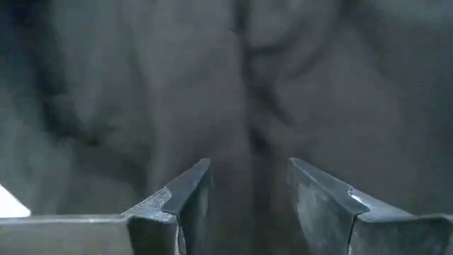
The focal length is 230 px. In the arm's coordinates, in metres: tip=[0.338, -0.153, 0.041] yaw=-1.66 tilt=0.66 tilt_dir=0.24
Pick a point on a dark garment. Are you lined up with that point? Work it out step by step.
Dark garment: at (249, 88)
Spot straight below the gripper: (261, 176)
Offset right in the picture ≈ -0.004 m
Offset up in the picture ≈ 0.059 m
Picture right, in the arm's axes = (cos(yaw), sin(yaw)) = (cos(-1.66), sin(-1.66)) = (-0.089, -0.996)
Picture up, in the arm's axes = (-sin(yaw), cos(yaw)) = (0.996, -0.089)
Move = offset right × picture right + offset up × picture up = -0.004 × (-0.089, -0.996) + 0.059 × (0.996, -0.089) = (0.059, -0.001) m
New position = tip + move = (0.338, -0.153) + (0.059, -0.001) = (0.397, -0.154) m
Length of the move = √(0.059² + (-0.001)²) = 0.059 m
Lined up (within 0.02 m)? 0.059 ≥ 0.02, so no
